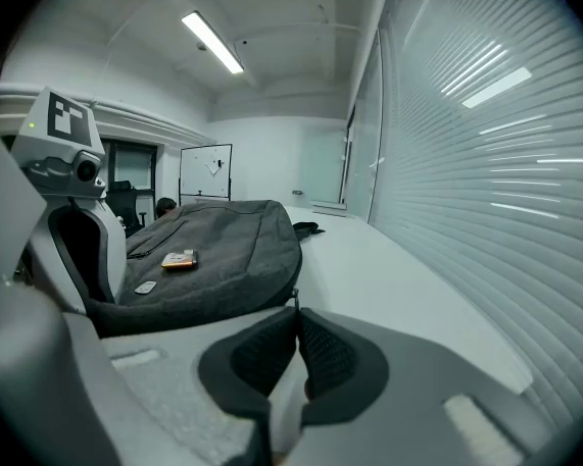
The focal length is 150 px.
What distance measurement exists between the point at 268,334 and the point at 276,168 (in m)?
3.29

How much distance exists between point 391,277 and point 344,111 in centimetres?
346.3

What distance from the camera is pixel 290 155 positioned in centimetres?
291.8

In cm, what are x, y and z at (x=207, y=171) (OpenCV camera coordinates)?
(-158.3, -114.5, 261.1)

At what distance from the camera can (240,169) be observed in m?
3.20

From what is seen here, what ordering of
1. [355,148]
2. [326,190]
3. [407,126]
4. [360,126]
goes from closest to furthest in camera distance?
[407,126]
[360,126]
[355,148]
[326,190]

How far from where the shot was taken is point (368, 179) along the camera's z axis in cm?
95.9

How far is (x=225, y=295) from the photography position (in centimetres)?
10.2

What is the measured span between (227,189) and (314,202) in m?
2.11

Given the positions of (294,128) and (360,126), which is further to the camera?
(294,128)

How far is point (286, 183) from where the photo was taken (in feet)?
10.04

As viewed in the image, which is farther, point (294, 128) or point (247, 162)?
point (247, 162)

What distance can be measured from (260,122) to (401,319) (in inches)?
148.83

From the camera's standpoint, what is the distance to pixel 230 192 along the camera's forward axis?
8.682 ft

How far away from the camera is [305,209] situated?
1134 mm

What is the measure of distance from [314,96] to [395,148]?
3121mm

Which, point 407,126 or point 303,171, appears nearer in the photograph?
point 407,126

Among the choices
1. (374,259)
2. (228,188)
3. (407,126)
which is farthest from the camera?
(228,188)

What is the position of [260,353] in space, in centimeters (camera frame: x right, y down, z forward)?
(-1.6, 5.9, 6.4)

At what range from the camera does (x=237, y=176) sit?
10.665 ft

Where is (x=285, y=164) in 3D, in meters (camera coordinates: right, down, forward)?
(-0.133, -1.391, 2.980)

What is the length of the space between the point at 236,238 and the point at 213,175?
2.90 m

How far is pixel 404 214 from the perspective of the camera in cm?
47.4
